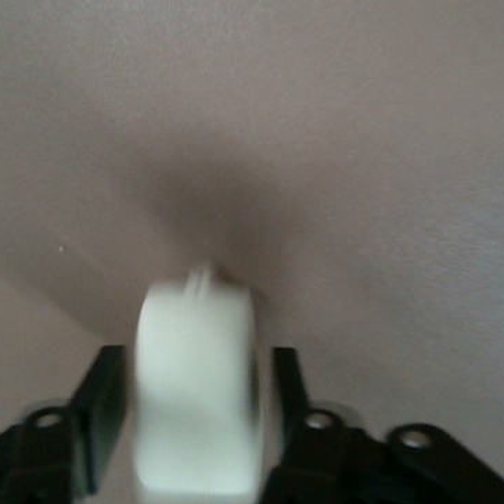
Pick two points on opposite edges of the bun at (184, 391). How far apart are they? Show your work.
Actual size ≈ 3.3 cm
Edge pixels: (135, 391), (258, 391)
Size in pixels = 258 - 135 = 123 px
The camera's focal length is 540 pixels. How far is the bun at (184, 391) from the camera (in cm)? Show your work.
Distance from the camera = focal length * actual size / size in pixels = 540 * 3.3 / 123 = 14.5 cm
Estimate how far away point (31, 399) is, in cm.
18.6
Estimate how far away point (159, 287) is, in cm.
17.3
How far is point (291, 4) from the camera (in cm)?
15.2
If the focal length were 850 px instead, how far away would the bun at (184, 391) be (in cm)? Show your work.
Distance from the camera = focal length * actual size / size in pixels = 850 * 3.3 / 123 = 22.8 cm
